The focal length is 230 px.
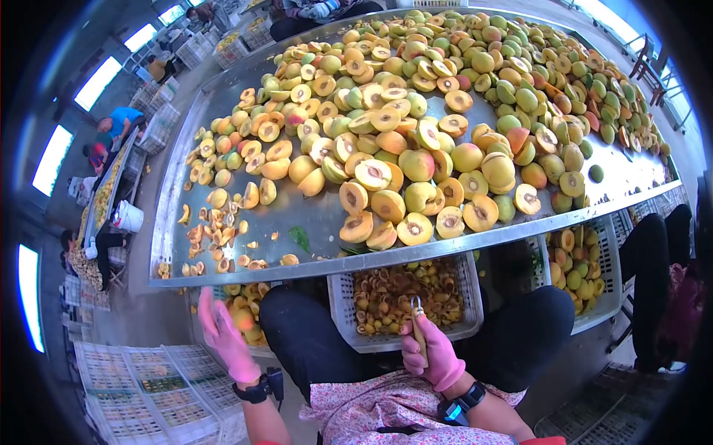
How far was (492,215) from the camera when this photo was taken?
37.2 cm

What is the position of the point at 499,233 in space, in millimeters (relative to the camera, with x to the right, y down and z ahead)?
(232, 8, 347)

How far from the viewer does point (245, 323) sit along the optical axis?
1.562 ft

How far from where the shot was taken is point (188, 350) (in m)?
0.785

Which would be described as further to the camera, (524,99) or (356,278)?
(356,278)

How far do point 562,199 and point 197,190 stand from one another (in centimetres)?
105.2

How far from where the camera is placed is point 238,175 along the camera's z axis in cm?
59.7

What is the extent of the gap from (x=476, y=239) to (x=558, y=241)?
1.502 feet

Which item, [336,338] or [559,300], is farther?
[336,338]

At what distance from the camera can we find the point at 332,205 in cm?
48.9

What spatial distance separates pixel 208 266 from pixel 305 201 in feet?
1.136

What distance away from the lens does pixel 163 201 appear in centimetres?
65.0

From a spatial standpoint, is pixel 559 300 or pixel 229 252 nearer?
pixel 559 300

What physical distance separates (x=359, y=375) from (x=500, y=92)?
2.432ft

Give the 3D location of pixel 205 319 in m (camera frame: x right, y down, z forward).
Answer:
(-0.280, 0.159, 0.307)

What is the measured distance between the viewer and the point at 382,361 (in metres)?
0.474

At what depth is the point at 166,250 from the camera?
1.982 feet

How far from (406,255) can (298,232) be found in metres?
0.236

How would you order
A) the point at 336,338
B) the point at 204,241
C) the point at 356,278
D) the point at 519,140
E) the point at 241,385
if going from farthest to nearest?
the point at 356,278 → the point at 204,241 → the point at 336,338 → the point at 519,140 → the point at 241,385

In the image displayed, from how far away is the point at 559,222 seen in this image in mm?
318

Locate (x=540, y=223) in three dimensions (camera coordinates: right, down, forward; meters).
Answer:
(0.322, -0.010, 0.328)

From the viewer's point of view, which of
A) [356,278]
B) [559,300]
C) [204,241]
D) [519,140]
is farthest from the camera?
[356,278]

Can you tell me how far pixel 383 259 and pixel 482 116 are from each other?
0.472 m
